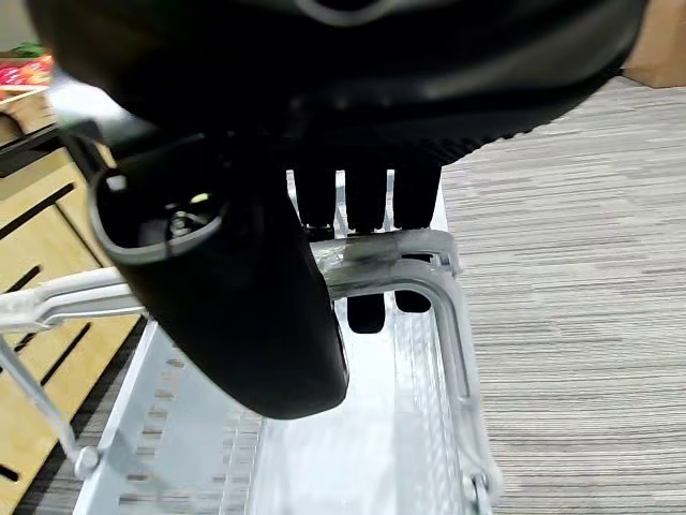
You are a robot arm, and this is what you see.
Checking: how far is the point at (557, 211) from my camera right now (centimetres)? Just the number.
113.4

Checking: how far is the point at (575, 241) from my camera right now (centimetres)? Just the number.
99.5

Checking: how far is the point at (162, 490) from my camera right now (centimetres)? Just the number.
24.1

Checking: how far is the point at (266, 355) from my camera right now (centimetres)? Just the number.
7.7

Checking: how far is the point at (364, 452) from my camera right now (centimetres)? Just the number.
36.9

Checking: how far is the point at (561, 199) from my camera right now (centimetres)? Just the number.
118.7

